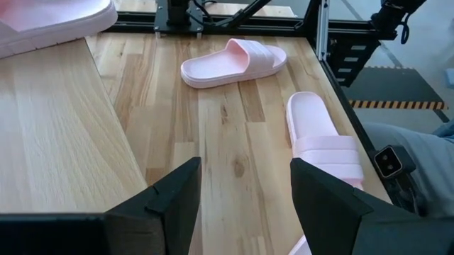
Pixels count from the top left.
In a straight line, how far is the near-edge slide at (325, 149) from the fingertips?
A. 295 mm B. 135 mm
A
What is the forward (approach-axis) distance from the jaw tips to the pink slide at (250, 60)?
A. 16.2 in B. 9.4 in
A
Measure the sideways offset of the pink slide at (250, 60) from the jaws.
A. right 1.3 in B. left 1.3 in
A
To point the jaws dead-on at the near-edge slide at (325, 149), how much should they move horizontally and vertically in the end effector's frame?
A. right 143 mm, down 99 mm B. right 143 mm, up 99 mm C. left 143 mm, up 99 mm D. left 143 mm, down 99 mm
A
